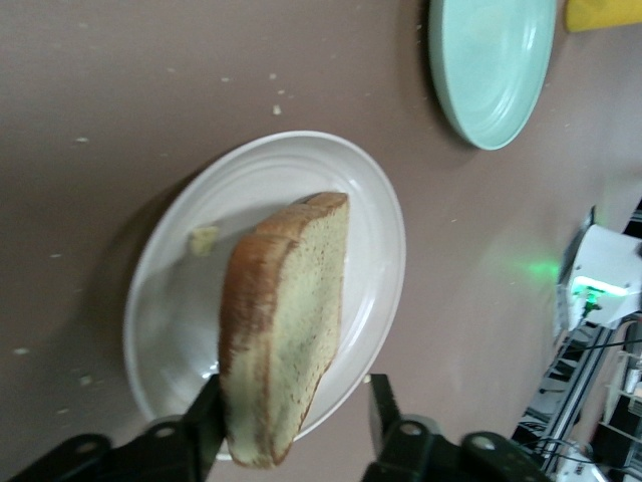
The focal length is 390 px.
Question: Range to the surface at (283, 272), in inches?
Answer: I'd estimate 5.5 inches.

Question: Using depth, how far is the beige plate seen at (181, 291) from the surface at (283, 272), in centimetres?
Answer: About 8.6 centimetres.

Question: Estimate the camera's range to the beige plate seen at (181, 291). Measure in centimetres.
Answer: Roughly 19.9 centimetres from the viewpoint.

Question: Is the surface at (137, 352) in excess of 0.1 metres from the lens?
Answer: Yes.

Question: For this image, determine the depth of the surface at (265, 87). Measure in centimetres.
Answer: 21.4 centimetres, roughly.

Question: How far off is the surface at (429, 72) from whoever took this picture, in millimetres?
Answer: Somewhere near 309 millimetres.

